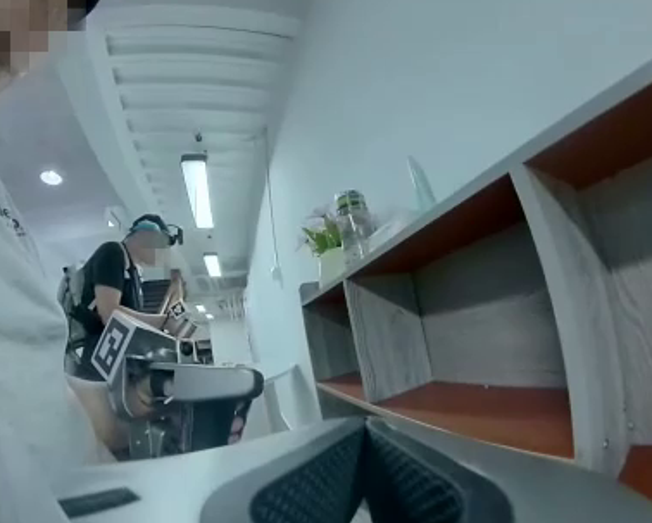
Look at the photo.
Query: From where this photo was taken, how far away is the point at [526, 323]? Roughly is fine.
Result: Looks like 24 cm.
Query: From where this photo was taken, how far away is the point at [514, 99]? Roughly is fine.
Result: Looks like 23 cm.
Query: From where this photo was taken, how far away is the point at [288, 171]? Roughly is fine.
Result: Looks like 132 cm.
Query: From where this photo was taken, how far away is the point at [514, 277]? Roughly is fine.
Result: Looks like 26 cm.
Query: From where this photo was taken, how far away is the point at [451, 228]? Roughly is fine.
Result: Looks like 25 cm.
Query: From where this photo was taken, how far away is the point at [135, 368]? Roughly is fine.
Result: Looks like 21 cm.
